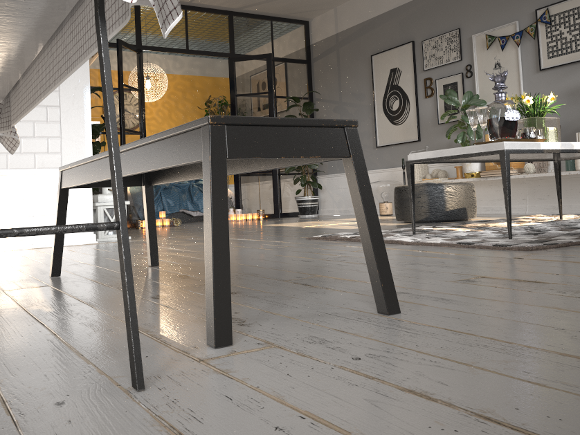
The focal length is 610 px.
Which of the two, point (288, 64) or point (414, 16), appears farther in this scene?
point (288, 64)

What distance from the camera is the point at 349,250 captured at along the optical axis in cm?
314

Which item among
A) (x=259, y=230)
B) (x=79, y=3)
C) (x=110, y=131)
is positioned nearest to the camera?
(x=110, y=131)

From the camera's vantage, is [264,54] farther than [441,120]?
Yes

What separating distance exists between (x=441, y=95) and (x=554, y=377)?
5863mm

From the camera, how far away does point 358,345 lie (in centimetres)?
115

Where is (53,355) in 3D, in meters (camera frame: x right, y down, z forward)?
(-0.45, 0.26, 1.20)

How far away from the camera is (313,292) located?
181 cm

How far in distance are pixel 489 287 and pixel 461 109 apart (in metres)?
4.96

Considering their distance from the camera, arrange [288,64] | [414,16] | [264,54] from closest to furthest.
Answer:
[414,16] → [264,54] → [288,64]

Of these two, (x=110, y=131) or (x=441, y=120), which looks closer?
(x=110, y=131)

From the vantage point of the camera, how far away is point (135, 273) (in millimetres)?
2569

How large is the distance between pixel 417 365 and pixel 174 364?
1.37 ft

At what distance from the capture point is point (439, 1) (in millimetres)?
6932

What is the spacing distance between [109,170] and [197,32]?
687cm

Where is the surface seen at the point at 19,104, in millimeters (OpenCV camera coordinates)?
(-988, -413, 2207)

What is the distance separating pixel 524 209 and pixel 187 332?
5.48 meters

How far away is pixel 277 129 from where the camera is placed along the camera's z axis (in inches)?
52.6

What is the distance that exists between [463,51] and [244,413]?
6543 mm

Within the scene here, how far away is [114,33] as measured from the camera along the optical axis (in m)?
1.16

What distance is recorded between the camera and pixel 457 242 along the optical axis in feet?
9.87

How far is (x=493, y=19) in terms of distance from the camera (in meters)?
6.31

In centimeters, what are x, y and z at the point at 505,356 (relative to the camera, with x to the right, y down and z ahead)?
(35, 23, 103)
